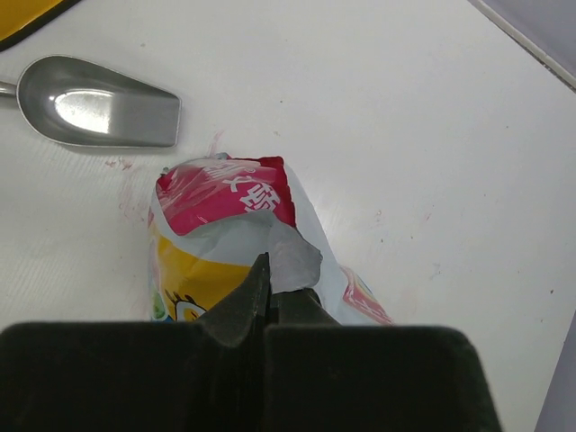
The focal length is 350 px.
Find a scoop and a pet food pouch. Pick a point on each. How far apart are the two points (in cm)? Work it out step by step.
Scoop: at (76, 101), depth ≈ 35.3 cm
Pet food pouch: at (222, 211), depth ≈ 16.8 cm
Difference across the image ≈ 21.7 cm
Depth difference = 35.3 − 16.8 = 18.5 cm
Total distance = √(difference across the image² + depth difference²) = √(21.7² + 18.5²) = 28.5 cm
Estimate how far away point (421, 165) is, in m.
0.505
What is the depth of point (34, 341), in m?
0.033
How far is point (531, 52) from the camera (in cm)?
56.4
